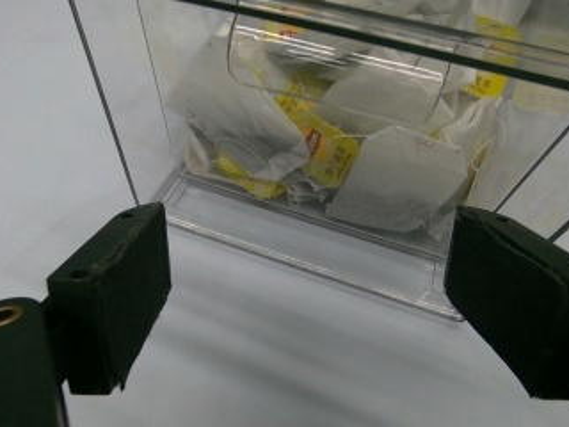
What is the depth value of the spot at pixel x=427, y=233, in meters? about 0.171 metres
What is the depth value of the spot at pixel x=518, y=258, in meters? about 0.076 metres
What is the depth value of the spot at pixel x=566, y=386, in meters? about 0.071 metres
